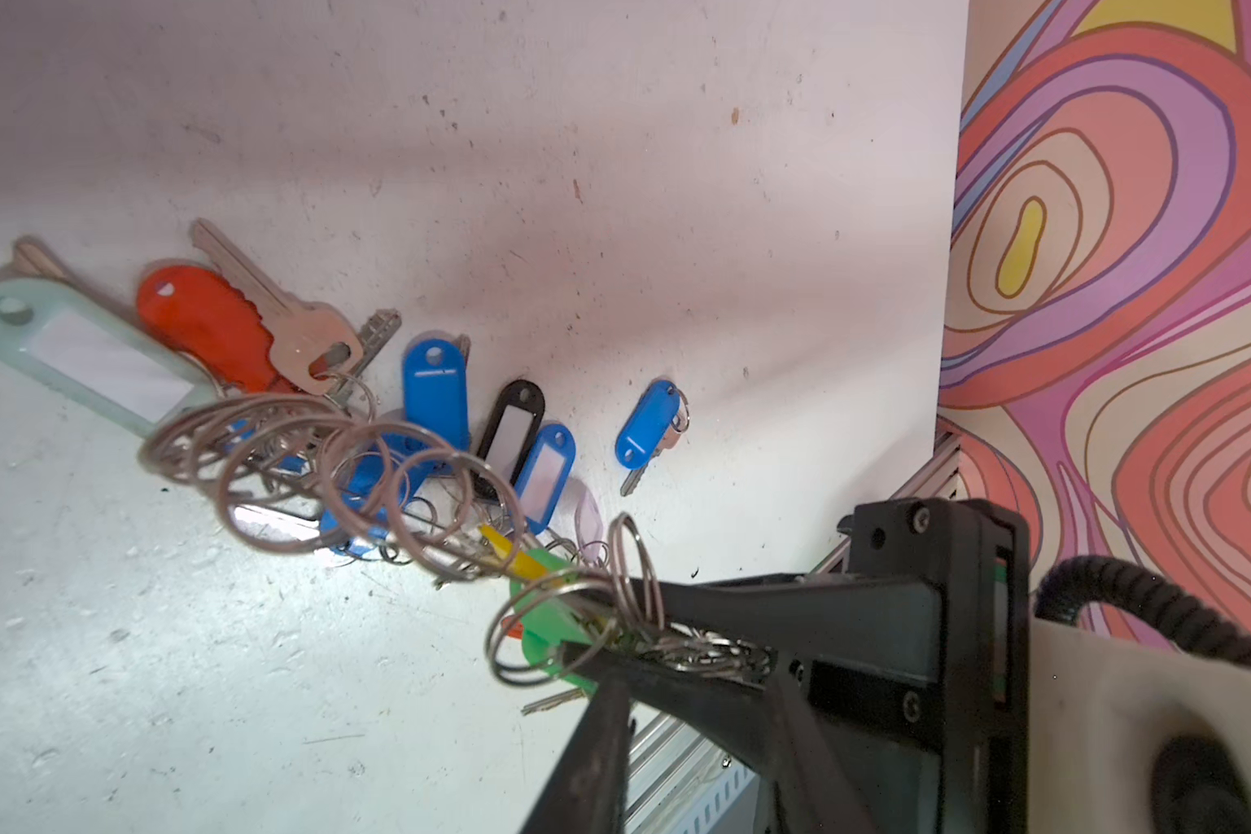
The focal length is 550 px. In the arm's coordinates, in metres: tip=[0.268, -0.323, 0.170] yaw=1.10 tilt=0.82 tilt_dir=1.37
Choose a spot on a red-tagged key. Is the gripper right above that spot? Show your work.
Red-tagged key: pixel (203, 324)
Where the gripper would land: (380, 462)
Gap right in the image ≈ -0.040 m
Gap up in the image ≈ 0.052 m
Image right, in the arm's axes = (cos(yaw), sin(yaw)) = (cos(1.10), sin(1.10)) = (0.454, 0.891)
Image up, in the arm's axes = (-sin(yaw), cos(yaw)) = (-0.891, 0.454)
Move = gap right * image right + gap up * image up = -0.040 * (0.454, 0.891) + 0.052 * (-0.891, 0.454) = (-0.064, -0.012) m
Target = tip + move = (0.268, -0.323) + (-0.064, -0.012) = (0.204, -0.335) m
Distance to move = sqrt((-0.064)^2 + (-0.012)^2) = 0.065 m
Lined up (within 0.02 m)? 0.065 >= 0.02, so no
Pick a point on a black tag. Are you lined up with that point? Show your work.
Black tag: pixel (513, 425)
Where the gripper would land: (380, 462)
Gap right in the image ≈ 0.051 m
Gap up in the image ≈ 0.002 m
Image right, in the arm's axes = (cos(yaw), sin(yaw)) = (cos(1.10), sin(1.10)) = (0.454, 0.891)
Image up, in the arm's axes = (-sin(yaw), cos(yaw)) = (-0.891, 0.454)
Move = gap right * image right + gap up * image up = 0.051 * (0.454, 0.891) + 0.002 * (-0.891, 0.454) = (0.021, 0.046) m
Target = tip + move = (0.268, -0.323) + (0.021, 0.046) = (0.289, -0.277) m
Distance to move = sqrt(0.021^2 + 0.046^2) = 0.051 m
Lined up (within 0.02 m)? 0.051 >= 0.02, so no
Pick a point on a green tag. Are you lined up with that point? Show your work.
Green tag: pixel (552, 625)
Where the gripper would land: (380, 462)
Gap right in the image ≈ 0.001 m
Gap up in the image ≈ -0.008 m
Image right, in the arm's axes = (cos(yaw), sin(yaw)) = (cos(1.10), sin(1.10)) = (0.454, 0.891)
Image up, in the arm's axes = (-sin(yaw), cos(yaw)) = (-0.891, 0.454)
Move = gap right * image right + gap up * image up = 0.001 * (0.454, 0.891) + (-0.008) * (-0.891, 0.454) = (0.008, -0.003) m
Target = tip + move = (0.268, -0.323) + (0.008, -0.003) = (0.276, -0.326) m
Distance to move = sqrt(0.008^2 + (-0.003)^2) = 0.009 m
Lined up (within 0.02 m)? 0.009 < 0.02, so yes
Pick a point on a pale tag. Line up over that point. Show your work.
Pale tag: pixel (80, 354)
Where the gripper would land: (380, 462)
Gap right in the image ≈ -0.065 m
Gap up in the image ≈ 0.046 m
Image right, in the arm's axes = (cos(yaw), sin(yaw)) = (cos(1.10), sin(1.10)) = (0.454, 0.891)
Image up, in the arm's axes = (-sin(yaw), cos(yaw)) = (-0.891, 0.454)
Move = gap right * image right + gap up * image up = -0.065 * (0.454, 0.891) + 0.046 * (-0.891, 0.454) = (-0.070, -0.037) m
Target = tip + move = (0.268, -0.323) + (-0.070, -0.037) = (0.198, -0.360) m
Distance to move = sqrt((-0.070)^2 + (-0.037)^2) = 0.079 m
Lined up before the move (within 0.02 m)? 0.079 >= 0.02, so no
